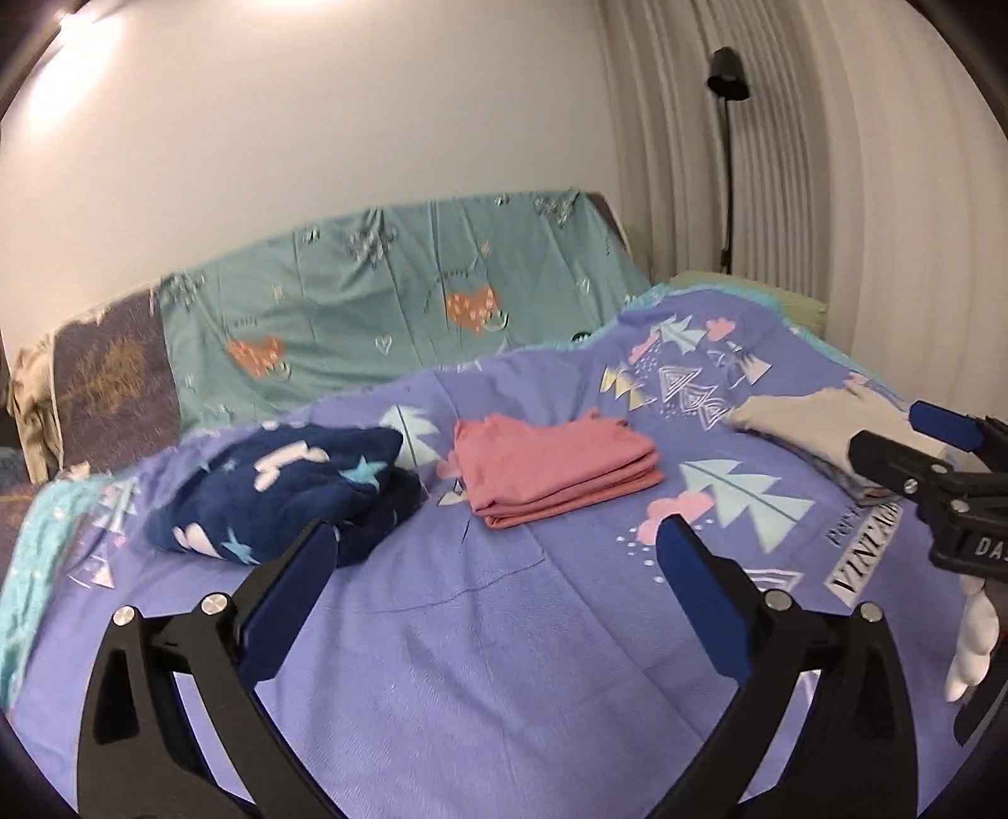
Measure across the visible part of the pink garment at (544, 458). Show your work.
Real size ≈ 20.2 cm
Endpoints: (463, 478), (643, 436)
Size in the image = √((643 − 463)² + (478 − 436)²) = 185 px
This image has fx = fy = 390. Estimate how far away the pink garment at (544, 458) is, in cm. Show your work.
Depth = focal length × real size / size in the image = 390 × 20.2 / 185 = 42.6 cm
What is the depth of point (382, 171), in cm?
100.1
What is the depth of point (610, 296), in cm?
106.8
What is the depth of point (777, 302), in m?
0.712
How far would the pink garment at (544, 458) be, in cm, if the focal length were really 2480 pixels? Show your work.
Depth = focal length × real size / size in the image = 2480 × 20.2 / 185 = 270.8 cm
